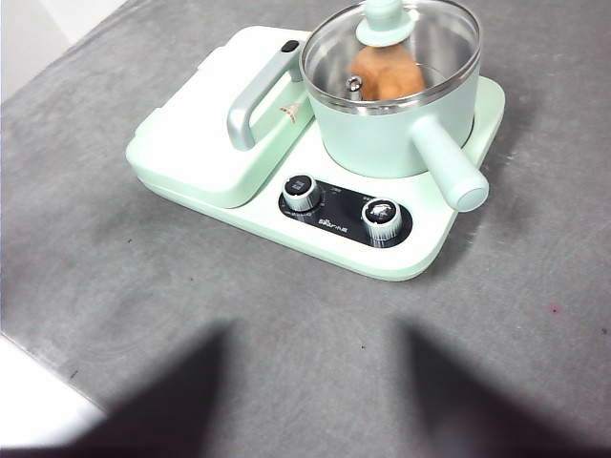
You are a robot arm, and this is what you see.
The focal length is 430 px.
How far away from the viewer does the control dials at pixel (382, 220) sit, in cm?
36 cm
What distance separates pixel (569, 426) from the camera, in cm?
31 cm
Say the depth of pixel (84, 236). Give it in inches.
21 in
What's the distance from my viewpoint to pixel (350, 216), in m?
0.39 m
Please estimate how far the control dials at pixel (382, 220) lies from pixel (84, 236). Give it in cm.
39 cm
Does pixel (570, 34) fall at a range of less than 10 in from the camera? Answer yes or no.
No
